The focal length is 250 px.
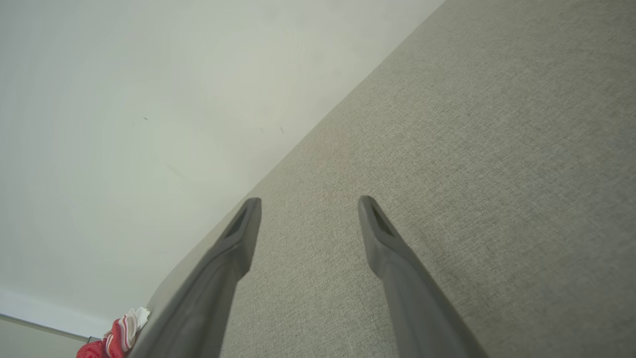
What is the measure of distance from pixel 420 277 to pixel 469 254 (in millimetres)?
92

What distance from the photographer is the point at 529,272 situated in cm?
11.8

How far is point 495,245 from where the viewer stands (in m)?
0.134

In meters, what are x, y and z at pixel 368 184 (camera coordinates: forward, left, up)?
(0.227, -0.046, 0.013)

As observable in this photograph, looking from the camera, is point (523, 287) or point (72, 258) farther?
point (72, 258)

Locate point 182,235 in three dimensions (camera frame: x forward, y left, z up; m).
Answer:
(0.768, 0.432, -0.117)

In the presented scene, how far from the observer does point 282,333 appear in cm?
20.8

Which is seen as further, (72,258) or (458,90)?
(72,258)

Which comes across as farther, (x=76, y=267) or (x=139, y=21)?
(x=76, y=267)

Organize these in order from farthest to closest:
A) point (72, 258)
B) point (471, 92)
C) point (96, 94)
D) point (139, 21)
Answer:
point (72, 258) → point (96, 94) → point (139, 21) → point (471, 92)

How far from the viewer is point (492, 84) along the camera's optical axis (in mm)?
188

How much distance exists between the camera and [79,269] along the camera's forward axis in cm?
81.4

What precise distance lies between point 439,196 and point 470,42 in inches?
6.97

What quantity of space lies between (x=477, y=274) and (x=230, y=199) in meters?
0.668

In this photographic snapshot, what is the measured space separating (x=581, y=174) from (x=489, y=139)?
0.056 meters

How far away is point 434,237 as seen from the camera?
0.160 metres

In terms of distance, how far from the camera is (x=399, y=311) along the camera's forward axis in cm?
6.9

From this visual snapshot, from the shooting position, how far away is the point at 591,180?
11.7 centimetres

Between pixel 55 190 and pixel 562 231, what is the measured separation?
98.5 centimetres

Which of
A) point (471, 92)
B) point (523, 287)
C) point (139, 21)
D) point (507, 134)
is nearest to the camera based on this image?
point (523, 287)

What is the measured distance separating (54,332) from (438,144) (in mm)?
1467

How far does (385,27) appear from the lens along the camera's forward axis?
1.606ft

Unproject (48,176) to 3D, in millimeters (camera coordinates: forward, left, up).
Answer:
(612, 712, 57)
